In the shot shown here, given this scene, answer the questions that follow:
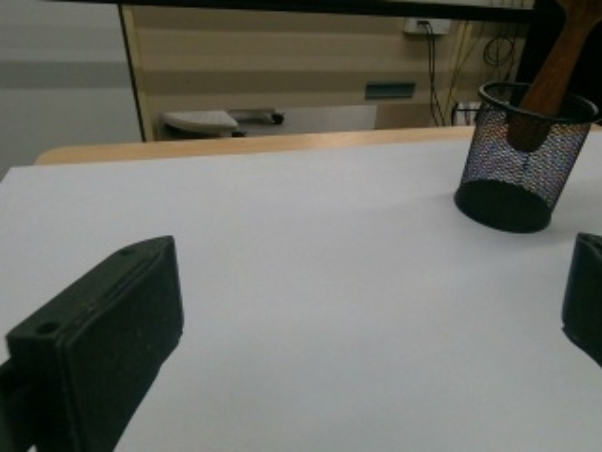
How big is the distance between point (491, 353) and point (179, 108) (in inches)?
54.10

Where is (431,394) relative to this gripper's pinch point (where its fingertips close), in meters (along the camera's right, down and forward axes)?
(0.047, 0.075, 0.084)

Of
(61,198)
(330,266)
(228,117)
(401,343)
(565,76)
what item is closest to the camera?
(401,343)

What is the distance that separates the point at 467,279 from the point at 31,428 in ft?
0.850

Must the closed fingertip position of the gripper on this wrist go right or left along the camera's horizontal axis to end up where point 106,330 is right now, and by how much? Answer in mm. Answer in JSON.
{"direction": "left", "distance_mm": 48}

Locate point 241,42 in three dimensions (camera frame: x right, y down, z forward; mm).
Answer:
(-188, -589, 1324)

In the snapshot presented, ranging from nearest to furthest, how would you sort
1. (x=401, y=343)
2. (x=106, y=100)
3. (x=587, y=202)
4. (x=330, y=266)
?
1. (x=401, y=343)
2. (x=330, y=266)
3. (x=587, y=202)
4. (x=106, y=100)

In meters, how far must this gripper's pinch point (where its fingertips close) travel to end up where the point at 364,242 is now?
0.192

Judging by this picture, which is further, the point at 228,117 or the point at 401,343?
the point at 228,117

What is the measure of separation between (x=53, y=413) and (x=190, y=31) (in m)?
1.388

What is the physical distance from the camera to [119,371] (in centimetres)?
6.9

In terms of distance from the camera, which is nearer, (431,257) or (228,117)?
(431,257)

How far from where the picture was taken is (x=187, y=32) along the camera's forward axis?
4.149 ft

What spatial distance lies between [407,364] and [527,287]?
116 millimetres

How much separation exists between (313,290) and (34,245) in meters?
0.190

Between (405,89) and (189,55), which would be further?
(405,89)

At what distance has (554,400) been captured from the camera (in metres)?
0.194

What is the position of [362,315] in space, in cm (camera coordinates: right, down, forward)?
(3.6, 5.3, 24.0)

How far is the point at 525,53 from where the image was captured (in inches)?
50.67

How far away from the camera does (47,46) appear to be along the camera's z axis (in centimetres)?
116.7

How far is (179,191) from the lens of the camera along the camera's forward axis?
0.355 metres

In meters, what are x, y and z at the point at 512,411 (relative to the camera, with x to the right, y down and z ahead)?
(0.102, 0.089, 0.188)

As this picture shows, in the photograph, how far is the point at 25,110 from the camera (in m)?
1.227

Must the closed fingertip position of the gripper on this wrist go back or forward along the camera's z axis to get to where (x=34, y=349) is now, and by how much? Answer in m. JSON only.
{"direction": "back", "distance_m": 0.055}

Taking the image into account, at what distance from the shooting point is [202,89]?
4.549 feet

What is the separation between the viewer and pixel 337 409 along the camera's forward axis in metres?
0.189

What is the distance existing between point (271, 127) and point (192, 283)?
1960 millimetres
